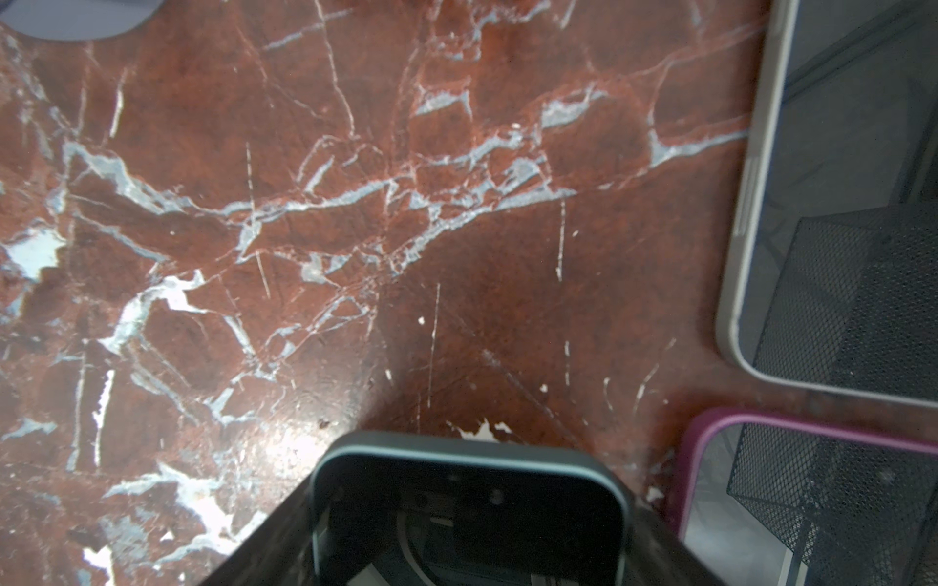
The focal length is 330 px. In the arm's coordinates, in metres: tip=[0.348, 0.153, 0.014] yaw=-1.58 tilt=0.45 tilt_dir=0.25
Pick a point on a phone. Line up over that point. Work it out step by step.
Phone: pixel (828, 300)
Where the gripper would land: (455, 472)
Gap right in the picture ~ 0.095 m
Gap up in the picture ~ 0.049 m
Picture right, in the arm's axes = (cos(yaw), sin(yaw)) = (cos(-1.58), sin(-1.58)) = (-0.009, -1.000)
Picture up, in the arm's axes = (-sin(yaw), cos(yaw)) = (1.000, -0.009)
Move = gap right * picture right + gap up * picture up = 0.095 * (-0.009, -1.000) + 0.049 * (1.000, -0.009) = (0.048, -0.095) m
Goal = tip + move = (0.348, 0.153) + (0.048, -0.095) = (0.396, 0.058) m
Distance to move = sqrt(0.048**2 + (-0.095)**2) = 0.106 m
Lined up before moving (within 0.02 m)? 0.106 >= 0.02, so no
